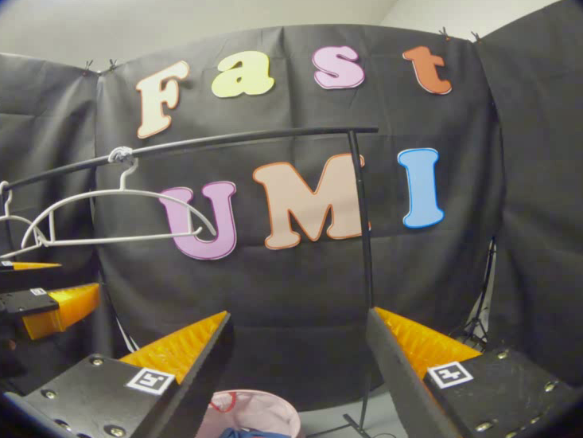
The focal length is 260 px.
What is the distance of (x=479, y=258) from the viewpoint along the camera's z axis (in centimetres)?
87.6

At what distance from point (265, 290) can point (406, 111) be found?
3.021 feet

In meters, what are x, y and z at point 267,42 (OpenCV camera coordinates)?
(-0.106, -0.830, 0.821)

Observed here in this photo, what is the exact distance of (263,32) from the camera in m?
0.82

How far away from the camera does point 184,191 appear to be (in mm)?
841

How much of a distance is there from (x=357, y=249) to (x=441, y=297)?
1.547ft

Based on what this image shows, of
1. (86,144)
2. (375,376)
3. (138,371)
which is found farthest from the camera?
(375,376)

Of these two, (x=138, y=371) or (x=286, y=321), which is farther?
(x=286, y=321)

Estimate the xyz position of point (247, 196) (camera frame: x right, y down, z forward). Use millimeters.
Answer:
(-145, -84, 832)

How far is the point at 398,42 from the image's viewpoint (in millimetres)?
818

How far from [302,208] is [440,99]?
0.79m

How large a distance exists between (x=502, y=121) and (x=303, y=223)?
104.6 centimetres

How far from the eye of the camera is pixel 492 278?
3.003 ft

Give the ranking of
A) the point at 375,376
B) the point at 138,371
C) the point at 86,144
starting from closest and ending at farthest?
the point at 138,371 < the point at 86,144 < the point at 375,376

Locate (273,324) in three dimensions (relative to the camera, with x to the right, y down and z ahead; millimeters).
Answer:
(-69, 445, 874)

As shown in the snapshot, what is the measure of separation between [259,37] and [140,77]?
0.56m

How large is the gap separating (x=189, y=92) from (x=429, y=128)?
947 mm

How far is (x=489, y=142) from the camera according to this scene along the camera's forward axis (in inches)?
32.48

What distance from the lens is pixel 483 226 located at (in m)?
0.86

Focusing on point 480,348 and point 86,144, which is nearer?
point 86,144

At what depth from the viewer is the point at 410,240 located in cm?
84.0

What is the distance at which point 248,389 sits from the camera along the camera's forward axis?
91.2 centimetres
